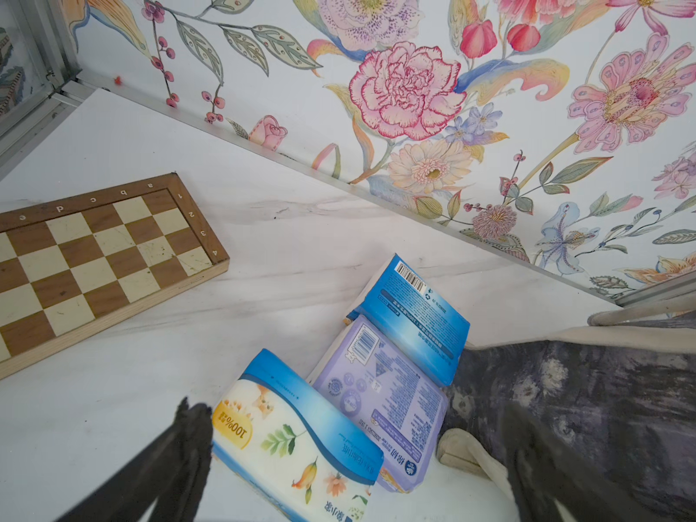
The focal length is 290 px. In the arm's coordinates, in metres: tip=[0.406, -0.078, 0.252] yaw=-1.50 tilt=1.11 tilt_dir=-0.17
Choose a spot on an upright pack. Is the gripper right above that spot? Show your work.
Upright pack: at (296, 443)
Spot straight below the gripper: (268, 444)
Gap right in the picture ≈ 0.021 m
Gap up in the picture ≈ 0.002 m
Picture right, in the arm's axes = (cos(yaw), sin(yaw)) = (cos(-1.50), sin(-1.50)) = (0.071, -0.997)
Picture up, in the arm's axes = (-sin(yaw), cos(yaw)) = (0.997, 0.071)
Move = gap right * picture right + gap up * picture up = 0.021 * (0.071, -0.997) + 0.002 * (0.997, 0.071) = (0.003, -0.021) m
Target = tip + move = (0.406, -0.078) + (0.003, -0.021) = (0.409, -0.099) m
Distance to move = sqrt(0.003^2 + (-0.021)^2) = 0.021 m
Lined up (within 0.02 m)? 0.021 >= 0.02, so no
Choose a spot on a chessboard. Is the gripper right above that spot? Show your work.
Chessboard: at (70, 271)
Spot straight below the gripper: (268, 444)
Gap right in the picture ≈ -0.177 m
Gap up in the picture ≈ 0.120 m
Picture right, in the arm's axes = (cos(yaw), sin(yaw)) = (cos(-1.50), sin(-1.50)) = (0.071, -0.997)
Picture up, in the arm's axes = (-sin(yaw), cos(yaw)) = (0.997, 0.071)
Move = gap right * picture right + gap up * picture up = -0.177 * (0.071, -0.997) + 0.120 * (0.997, 0.071) = (0.107, 0.185) m
Target = tip + move = (0.406, -0.078) + (0.107, 0.185) = (0.513, 0.107) m
Distance to move = sqrt(0.107^2 + 0.185^2) = 0.214 m
Lined up (within 0.02 m)? 0.214 >= 0.02, so no
